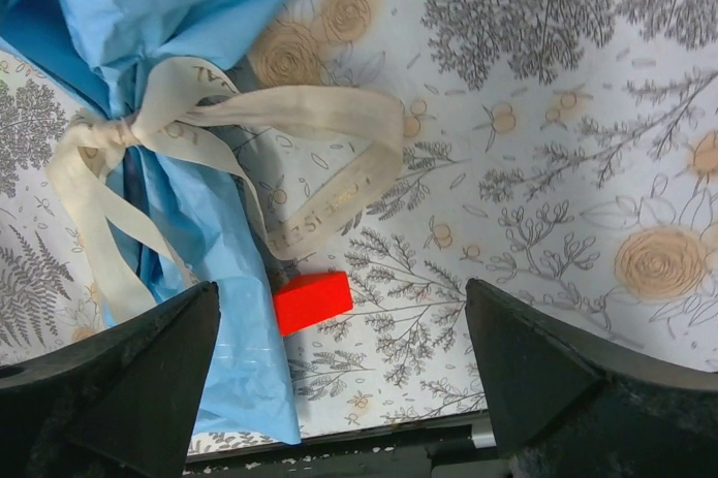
- So in this frame, is the red block seen at 312,301 off to the left or the right of the gripper?
[A] left
[B] right
- A
- Give the horizontal direction the cream ribbon seen at 108,137 has to move in to be centred in the image.
[A] left
[B] right
- B
- Looking at the picture, is the cream ribbon seen at 108,137 down or up from the red block seen at 312,301? Just say which.
[A] down
[B] up
- B
